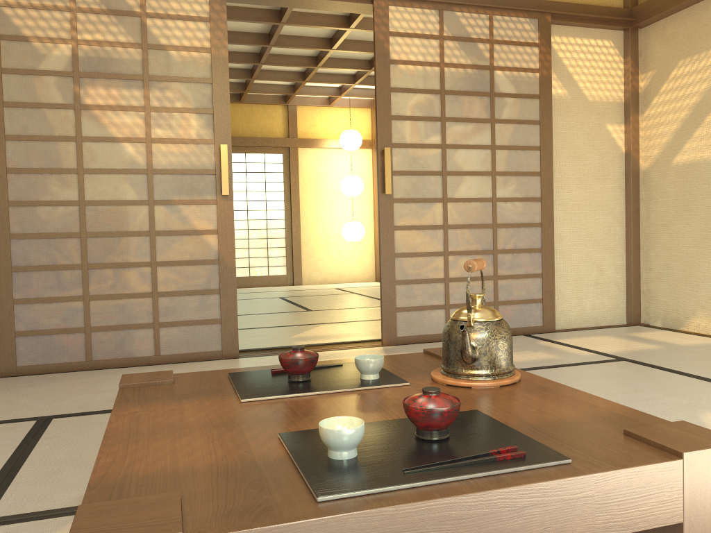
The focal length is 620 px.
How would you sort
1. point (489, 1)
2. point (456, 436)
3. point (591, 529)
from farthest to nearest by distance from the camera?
1. point (489, 1)
2. point (456, 436)
3. point (591, 529)

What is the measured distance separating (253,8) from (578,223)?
3.80m

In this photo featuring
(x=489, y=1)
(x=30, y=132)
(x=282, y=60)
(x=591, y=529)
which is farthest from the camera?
(x=282, y=60)

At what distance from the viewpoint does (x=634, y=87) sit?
15.1ft

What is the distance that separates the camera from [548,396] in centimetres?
133

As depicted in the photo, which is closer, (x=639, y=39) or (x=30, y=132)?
(x=30, y=132)

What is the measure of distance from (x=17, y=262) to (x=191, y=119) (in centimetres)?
126

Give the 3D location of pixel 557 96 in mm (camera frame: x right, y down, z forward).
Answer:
(1475, -1241, 4503)

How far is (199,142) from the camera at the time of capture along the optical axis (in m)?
3.67

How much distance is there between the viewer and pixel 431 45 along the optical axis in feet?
13.4

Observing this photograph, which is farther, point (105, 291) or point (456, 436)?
point (105, 291)

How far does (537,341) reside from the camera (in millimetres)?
4007

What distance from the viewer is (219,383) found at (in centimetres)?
155

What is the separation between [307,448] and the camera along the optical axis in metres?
1.02

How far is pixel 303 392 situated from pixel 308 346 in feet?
9.01

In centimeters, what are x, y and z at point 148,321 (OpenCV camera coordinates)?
(-121, 32, 362)

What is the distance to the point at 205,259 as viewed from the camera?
3703 millimetres

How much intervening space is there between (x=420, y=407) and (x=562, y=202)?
12.7ft

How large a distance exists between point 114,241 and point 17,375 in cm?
89

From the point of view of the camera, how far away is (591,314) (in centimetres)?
465

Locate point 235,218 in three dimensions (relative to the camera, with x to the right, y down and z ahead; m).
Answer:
(-1.88, -0.75, 9.69)

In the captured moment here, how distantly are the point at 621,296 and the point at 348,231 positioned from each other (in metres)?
5.33

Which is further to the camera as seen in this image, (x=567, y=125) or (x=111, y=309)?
(x=567, y=125)
